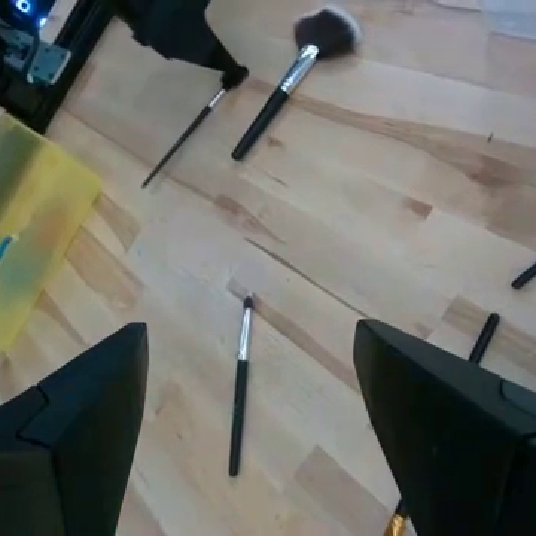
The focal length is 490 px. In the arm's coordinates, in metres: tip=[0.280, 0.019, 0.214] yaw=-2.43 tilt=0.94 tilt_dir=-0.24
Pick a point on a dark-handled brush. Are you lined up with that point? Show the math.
Dark-handled brush: at (326, 29)
Going straight down, the gripper lands at: (483, 407)
Error right in the image ≈ -0.064 m
Error up in the image ≈ 0.314 m
Image right, in the arm's axes = (cos(yaw), sin(yaw)) = (cos(-2.43), sin(-2.43)) = (-0.757, -0.653)
Image up, in the arm's axes = (-sin(yaw), cos(yaw)) = (0.653, -0.757)
Move = error right * image right + error up * image up = -0.064 * (-0.757, -0.653) + 0.314 * (0.653, -0.757) = (0.253, -0.196) m
Goal = tip + move = (0.280, 0.019) + (0.253, -0.196) = (0.533, -0.177) m
Distance to move = sqrt(0.253^2 + (-0.196)^2) = 0.320 m
Lined up (within 0.02 m)? 0.320 >= 0.02, so no
